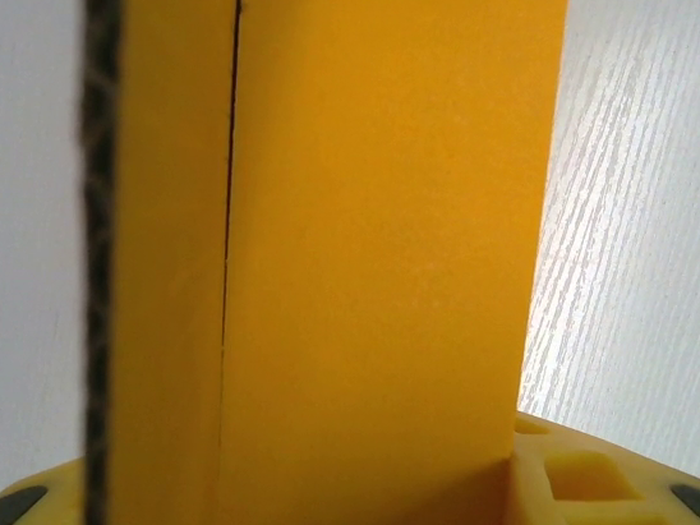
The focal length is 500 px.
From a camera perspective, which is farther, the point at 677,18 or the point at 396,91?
the point at 677,18

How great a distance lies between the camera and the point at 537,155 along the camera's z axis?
67mm

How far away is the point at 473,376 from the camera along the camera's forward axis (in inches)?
2.77

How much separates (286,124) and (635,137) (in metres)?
0.142

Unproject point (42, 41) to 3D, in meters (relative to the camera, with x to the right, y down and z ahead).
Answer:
(-0.096, -0.069, 0.151)

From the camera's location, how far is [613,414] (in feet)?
0.578

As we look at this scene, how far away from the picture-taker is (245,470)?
70 mm

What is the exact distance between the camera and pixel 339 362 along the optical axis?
7.0 cm

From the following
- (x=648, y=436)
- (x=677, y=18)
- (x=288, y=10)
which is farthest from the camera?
(x=648, y=436)

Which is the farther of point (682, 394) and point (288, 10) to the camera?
point (682, 394)

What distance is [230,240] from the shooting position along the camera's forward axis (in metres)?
0.066

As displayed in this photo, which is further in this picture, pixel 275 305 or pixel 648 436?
pixel 648 436

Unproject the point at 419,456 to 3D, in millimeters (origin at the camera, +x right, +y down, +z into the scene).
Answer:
(10, 27, 72)

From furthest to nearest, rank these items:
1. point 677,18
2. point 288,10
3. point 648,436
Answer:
point 648,436 → point 677,18 → point 288,10

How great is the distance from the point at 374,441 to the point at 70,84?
147mm

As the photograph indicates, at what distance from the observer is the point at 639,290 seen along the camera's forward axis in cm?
17.0

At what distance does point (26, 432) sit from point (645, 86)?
235mm

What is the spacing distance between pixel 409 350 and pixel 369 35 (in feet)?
0.138

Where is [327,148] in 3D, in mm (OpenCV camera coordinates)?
(-3, -15, 65)

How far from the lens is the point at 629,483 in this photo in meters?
0.065

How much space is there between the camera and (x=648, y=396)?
17.6 cm

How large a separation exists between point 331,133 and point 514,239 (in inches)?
1.12

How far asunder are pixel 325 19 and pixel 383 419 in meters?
0.054
